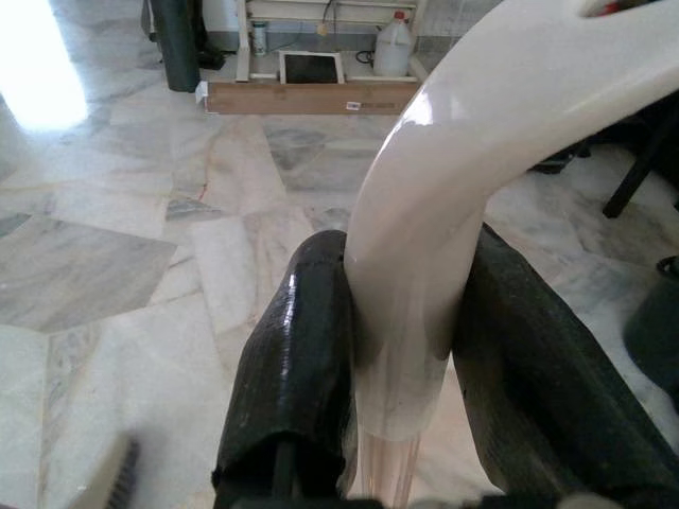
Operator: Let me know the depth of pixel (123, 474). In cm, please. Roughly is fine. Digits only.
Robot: 65
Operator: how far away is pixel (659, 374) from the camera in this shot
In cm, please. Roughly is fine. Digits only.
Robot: 85
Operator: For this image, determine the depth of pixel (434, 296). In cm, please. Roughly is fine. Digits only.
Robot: 7
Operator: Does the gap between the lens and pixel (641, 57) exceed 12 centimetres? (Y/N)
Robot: N.
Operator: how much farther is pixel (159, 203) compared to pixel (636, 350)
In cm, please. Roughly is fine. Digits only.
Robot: 21
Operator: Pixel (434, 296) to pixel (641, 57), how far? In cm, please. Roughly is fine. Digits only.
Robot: 6
